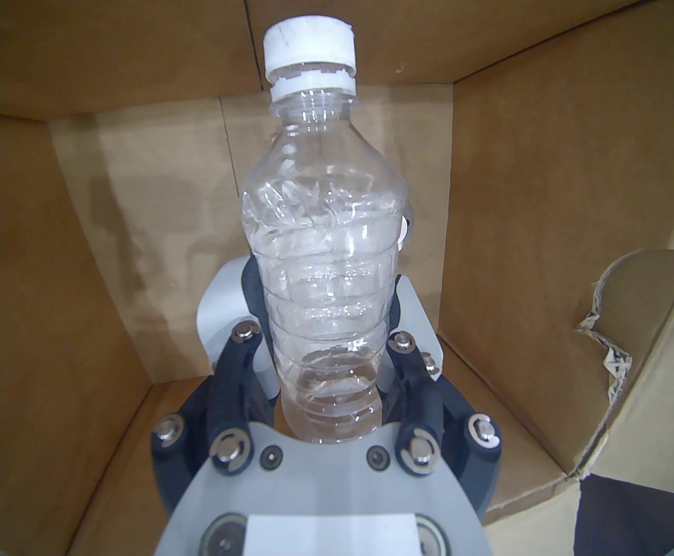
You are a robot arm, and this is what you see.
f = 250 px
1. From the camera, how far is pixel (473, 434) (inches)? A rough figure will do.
approx. 3 in
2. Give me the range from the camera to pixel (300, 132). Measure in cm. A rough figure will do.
approx. 10 cm
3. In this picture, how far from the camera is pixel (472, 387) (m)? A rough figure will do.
approx. 0.21 m
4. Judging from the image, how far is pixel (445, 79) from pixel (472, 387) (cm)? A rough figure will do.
approx. 24 cm
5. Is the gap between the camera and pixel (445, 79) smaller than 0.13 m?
no
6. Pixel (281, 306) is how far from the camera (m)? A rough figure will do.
approx. 0.11 m
